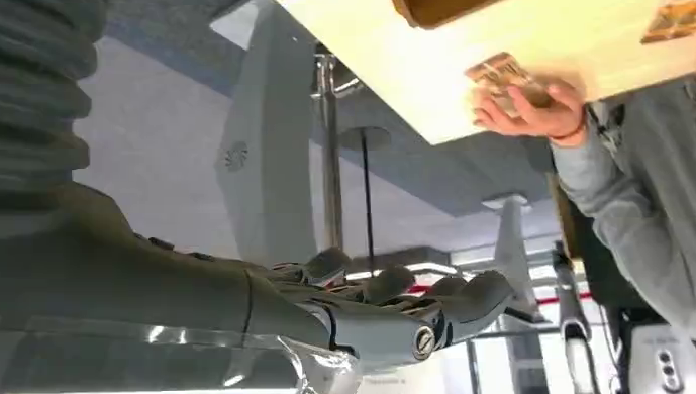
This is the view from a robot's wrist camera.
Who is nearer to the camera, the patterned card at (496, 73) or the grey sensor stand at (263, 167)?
the patterned card
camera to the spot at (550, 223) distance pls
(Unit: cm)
472.1cm
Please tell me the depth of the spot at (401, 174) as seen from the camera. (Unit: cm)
292.1cm
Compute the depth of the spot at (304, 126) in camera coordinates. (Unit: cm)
135.3cm
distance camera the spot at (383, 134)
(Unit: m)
2.343m
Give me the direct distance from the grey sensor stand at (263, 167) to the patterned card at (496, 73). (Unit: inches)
31.7in
